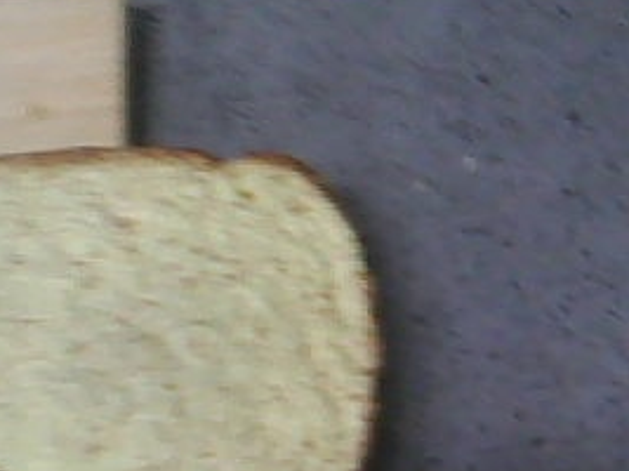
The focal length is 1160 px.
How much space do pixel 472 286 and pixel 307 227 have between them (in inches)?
2.00

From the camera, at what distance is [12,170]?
0.280 m

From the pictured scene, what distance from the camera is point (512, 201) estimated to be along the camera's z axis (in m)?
0.305

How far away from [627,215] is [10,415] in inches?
6.34

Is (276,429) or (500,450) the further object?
(500,450)

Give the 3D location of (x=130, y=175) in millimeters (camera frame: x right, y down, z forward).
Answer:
(-44, -14, 277)

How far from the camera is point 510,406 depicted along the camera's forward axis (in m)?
0.278

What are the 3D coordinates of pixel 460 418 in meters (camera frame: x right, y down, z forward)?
(0.035, 0.043, 0.277)

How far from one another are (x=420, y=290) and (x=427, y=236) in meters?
0.016

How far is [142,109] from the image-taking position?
326 millimetres

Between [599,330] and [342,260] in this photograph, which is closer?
[342,260]

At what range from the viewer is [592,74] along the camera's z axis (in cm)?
32.4

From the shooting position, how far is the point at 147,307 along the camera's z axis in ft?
0.856

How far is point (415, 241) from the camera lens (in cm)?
30.1

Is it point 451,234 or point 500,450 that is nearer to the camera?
point 500,450

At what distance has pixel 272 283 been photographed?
26.3 cm

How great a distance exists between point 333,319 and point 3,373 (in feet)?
0.240

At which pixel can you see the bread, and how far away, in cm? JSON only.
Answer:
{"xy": [50, 377], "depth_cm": 25.4}
